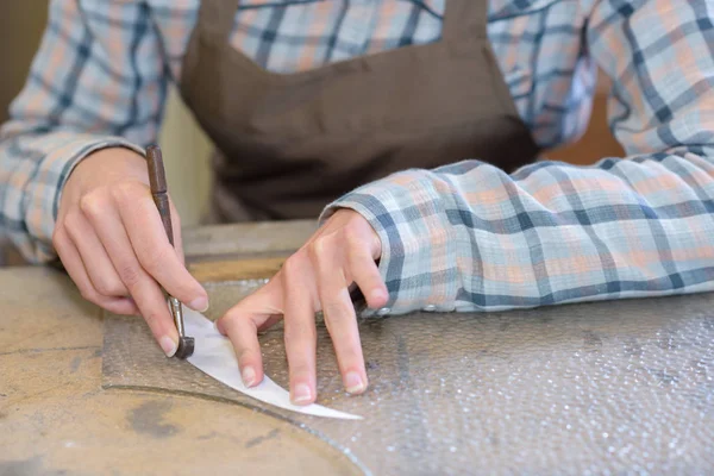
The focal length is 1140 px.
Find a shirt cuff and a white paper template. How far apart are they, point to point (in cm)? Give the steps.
Shirt cuff: pixel (411, 239), depth ≈ 77.3 cm
White paper template: pixel (229, 373), depth ≈ 75.2 cm
Difference in the image plane ≈ 14.9 cm
Depth difference = 77.3 - 75.2 = 2.1 cm
Total distance = √(difference in the image plane² + depth difference²) = √(14.9² + 2.1²) = 15.0 cm
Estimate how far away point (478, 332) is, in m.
0.79
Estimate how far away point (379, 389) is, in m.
0.72
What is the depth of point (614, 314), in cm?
80.7
